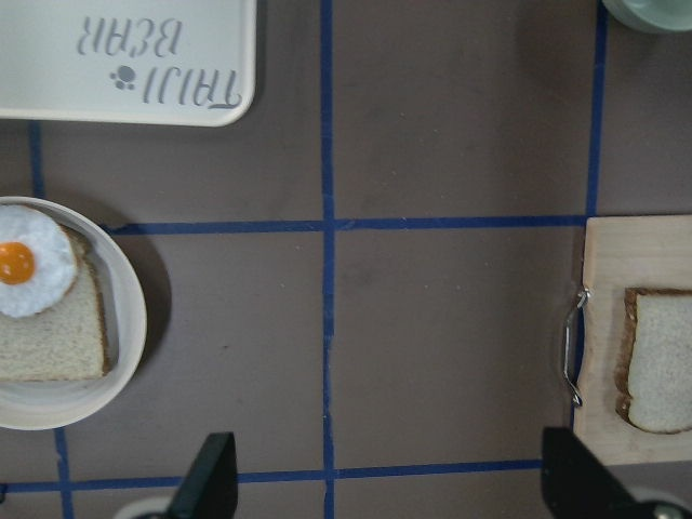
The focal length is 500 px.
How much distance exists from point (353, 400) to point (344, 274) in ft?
0.393

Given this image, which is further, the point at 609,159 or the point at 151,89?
the point at 609,159

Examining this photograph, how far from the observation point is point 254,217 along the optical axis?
43.7 cm

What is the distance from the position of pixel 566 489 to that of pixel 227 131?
375mm

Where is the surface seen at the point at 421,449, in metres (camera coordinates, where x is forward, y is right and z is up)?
(0.479, 0.069, -0.181)

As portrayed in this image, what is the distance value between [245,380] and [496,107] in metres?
0.329

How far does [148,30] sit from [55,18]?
0.074m

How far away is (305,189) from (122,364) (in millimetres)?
219

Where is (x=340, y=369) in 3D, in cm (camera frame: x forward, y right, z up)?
(46.2, -0.8, -10.1)

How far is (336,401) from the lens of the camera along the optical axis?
0.467 meters

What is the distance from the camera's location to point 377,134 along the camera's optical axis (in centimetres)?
43.2

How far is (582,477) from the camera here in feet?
0.392

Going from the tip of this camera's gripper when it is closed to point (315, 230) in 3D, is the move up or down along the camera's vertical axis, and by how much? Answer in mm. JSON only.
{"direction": "up", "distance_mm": 83}

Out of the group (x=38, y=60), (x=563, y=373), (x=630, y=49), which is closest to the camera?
(x=38, y=60)

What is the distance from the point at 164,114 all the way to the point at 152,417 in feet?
0.889

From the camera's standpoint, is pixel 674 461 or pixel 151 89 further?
pixel 674 461

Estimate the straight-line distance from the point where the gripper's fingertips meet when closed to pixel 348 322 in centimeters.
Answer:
29.6

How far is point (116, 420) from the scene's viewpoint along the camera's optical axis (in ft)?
1.507

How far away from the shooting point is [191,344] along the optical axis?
45.2 centimetres

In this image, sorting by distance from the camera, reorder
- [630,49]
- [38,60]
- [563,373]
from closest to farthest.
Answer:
[38,60] → [630,49] → [563,373]

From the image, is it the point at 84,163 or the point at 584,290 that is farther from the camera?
the point at 584,290

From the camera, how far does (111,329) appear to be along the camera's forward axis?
439 mm

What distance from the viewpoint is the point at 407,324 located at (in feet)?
1.508

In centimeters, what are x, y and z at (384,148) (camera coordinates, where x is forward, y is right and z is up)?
(43.4, 3.1, 9.6)

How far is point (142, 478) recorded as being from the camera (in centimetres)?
46.9

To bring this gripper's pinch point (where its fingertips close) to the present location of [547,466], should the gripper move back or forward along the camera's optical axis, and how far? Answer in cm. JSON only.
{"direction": "back", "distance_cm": 1.9}

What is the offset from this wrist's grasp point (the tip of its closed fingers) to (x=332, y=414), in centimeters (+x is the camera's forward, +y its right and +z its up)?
(30.8, -2.6, -8.7)
